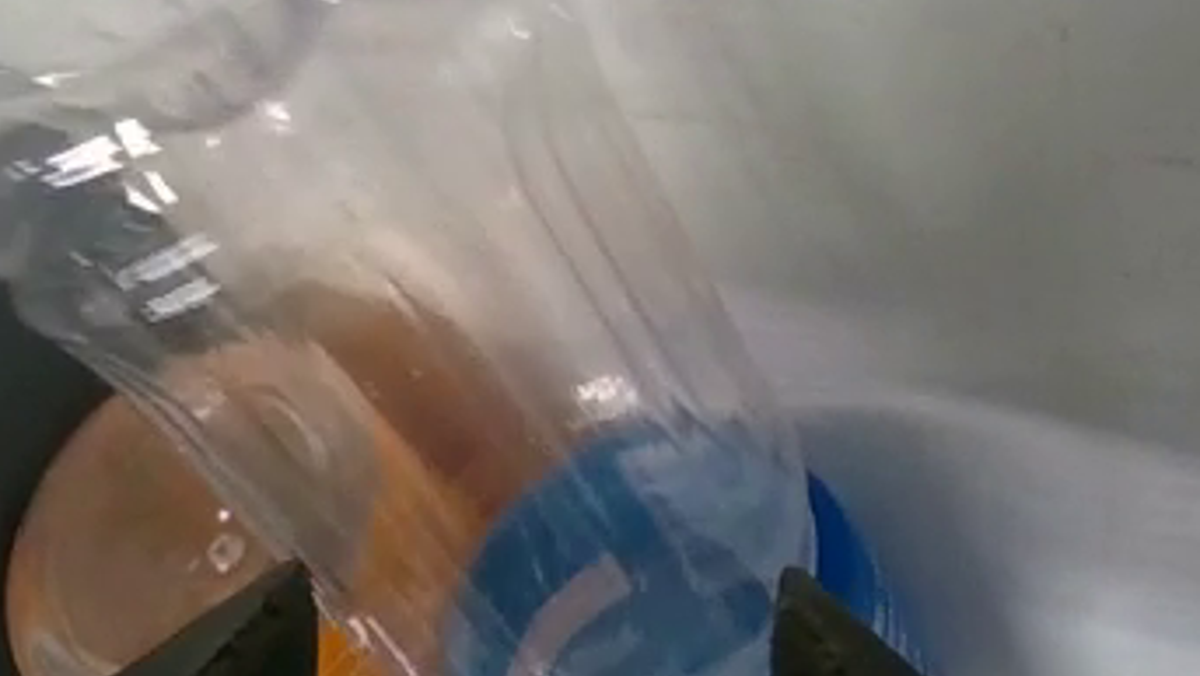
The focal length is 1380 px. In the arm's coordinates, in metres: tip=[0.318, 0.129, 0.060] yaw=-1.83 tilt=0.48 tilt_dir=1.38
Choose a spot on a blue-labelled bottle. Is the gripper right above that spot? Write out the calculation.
Blue-labelled bottle: at (634, 635)
Where the gripper would land: (561, 566)
Error right in the picture ≈ 0.010 m
Error up in the picture ≈ -0.007 m
Picture right, in the arm's axes = (cos(yaw), sin(yaw)) = (cos(-1.83), sin(-1.83)) = (-0.256, -0.967)
Picture up, in the arm's axes = (-sin(yaw), cos(yaw)) = (0.967, -0.256)
Move = error right × picture right + error up × picture up = 0.010 × (-0.256, -0.967) + (-0.007) × (0.967, -0.256) = (-0.009, -0.008) m
Goal = tip + move = (0.318, 0.129) + (-0.009, -0.008) = (0.309, 0.121) m
Length of the move = √((-0.009)² + (-0.008)²) = 0.012 m
Lined up (within 0.02 m)? 0.012 < 0.02, so yes
